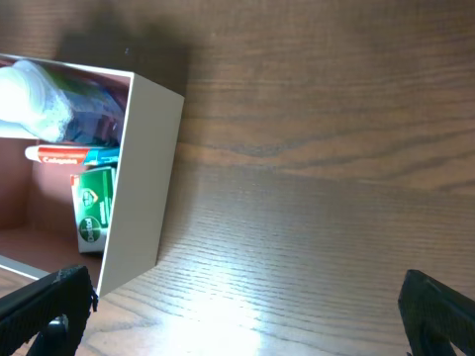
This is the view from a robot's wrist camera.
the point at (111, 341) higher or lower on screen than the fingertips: lower
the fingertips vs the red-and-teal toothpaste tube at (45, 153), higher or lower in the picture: lower
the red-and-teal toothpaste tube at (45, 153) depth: 14.2 inches
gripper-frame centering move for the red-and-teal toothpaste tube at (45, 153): 8.8 inches to the left and 2.2 inches down
